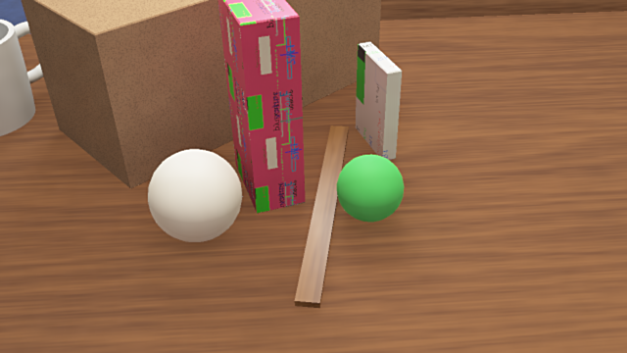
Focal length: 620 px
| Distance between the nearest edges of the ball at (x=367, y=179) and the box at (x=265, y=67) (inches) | 0.9 |
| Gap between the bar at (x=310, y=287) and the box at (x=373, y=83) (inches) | 0.3 |
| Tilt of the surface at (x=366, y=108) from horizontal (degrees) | 90 |
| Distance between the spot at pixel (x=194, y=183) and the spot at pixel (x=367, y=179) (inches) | 4.1 |
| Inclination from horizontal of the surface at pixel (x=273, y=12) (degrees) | 0 |
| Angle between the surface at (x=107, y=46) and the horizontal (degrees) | 90 |
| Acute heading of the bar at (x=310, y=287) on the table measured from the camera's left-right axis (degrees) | 83 |
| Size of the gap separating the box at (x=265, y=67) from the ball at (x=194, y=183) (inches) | 0.4 |
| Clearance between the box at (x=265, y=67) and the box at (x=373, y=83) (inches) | 2.7 |
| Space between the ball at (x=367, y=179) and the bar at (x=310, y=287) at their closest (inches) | 0.3 |
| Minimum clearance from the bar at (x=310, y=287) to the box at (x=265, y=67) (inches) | 0.3 |
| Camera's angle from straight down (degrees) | 54 |
